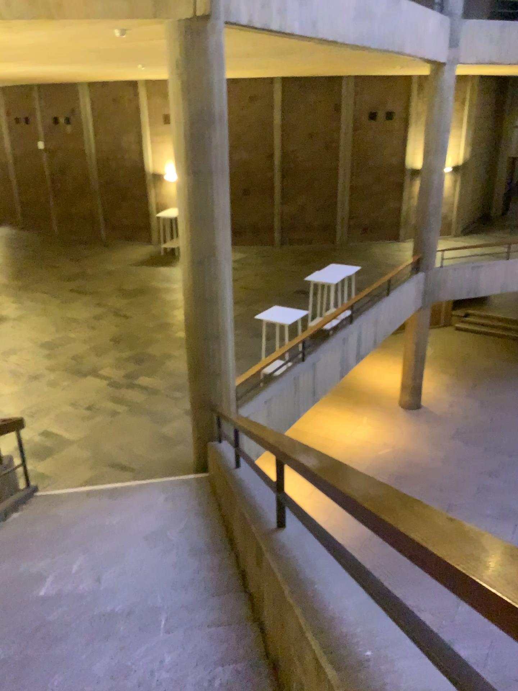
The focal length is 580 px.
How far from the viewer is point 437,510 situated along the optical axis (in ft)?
3.47

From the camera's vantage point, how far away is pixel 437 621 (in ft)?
3.40

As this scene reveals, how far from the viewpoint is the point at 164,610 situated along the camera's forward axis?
286 centimetres

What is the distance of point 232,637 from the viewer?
7.82 ft

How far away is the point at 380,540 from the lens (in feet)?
3.94

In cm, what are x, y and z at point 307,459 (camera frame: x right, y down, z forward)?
(15, 36, 172)

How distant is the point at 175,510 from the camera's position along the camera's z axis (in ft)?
15.5

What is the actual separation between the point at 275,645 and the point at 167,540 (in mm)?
2099

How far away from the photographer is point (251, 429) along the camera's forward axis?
2.63 m

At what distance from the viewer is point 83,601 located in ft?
9.90

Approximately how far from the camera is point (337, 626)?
1.55 metres

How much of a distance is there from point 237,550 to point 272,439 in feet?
4.49

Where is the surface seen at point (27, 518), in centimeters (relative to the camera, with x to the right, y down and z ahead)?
(-193, 151, 484)

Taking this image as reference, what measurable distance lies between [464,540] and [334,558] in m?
0.83

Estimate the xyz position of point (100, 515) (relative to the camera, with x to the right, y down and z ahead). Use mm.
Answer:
(-1305, 1466, 4773)
